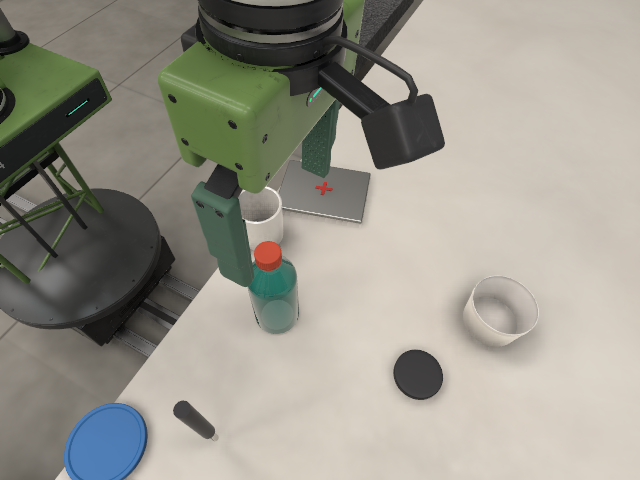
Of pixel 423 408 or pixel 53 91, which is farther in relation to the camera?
pixel 53 91

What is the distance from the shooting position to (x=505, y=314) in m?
0.641

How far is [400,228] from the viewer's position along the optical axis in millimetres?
729

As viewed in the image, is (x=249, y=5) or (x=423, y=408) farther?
(x=423, y=408)

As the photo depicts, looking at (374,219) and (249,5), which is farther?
(374,219)

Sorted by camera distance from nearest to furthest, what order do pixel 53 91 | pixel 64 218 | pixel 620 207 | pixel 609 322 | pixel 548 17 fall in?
pixel 609 322
pixel 620 207
pixel 53 91
pixel 548 17
pixel 64 218

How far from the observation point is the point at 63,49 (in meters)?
2.290

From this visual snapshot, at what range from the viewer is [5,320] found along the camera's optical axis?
141.5cm

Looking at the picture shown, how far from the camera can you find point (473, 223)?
2.424 feet

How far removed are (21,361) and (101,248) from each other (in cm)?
47.1

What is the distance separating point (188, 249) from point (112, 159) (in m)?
0.626

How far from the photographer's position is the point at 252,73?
17.2cm

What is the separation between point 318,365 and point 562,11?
1.198 m

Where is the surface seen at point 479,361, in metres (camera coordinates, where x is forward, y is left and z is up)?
(0.601, -0.231, -0.176)

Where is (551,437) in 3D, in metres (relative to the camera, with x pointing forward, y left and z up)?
(0.547, -0.305, -0.260)

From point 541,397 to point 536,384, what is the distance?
0.018m

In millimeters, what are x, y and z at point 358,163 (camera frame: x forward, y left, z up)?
(814, -76, 150)

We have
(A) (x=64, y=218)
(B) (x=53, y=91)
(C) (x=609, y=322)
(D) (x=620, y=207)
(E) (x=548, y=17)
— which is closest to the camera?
(C) (x=609, y=322)

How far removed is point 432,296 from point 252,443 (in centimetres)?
33.9

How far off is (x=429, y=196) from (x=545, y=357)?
1.073 ft

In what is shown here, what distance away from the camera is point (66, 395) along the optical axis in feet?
4.214

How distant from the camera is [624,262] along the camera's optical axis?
0.700 metres

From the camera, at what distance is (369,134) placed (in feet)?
0.574
